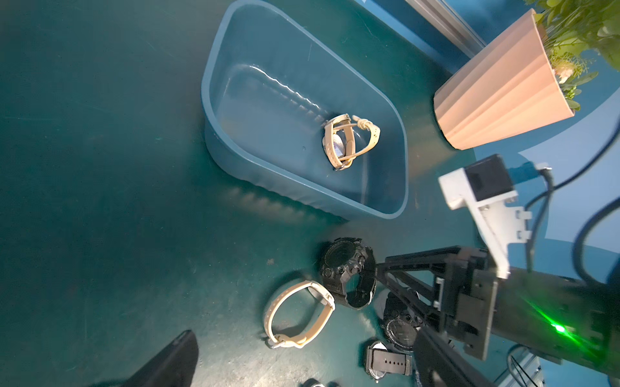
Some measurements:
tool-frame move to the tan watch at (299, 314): left: 0.3 in, down: 4.4 in, forward: 3.7 in
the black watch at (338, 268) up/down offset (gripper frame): down: 2.7 in
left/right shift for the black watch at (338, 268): right: 1.3 in
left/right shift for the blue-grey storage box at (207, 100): left: 2.8 in
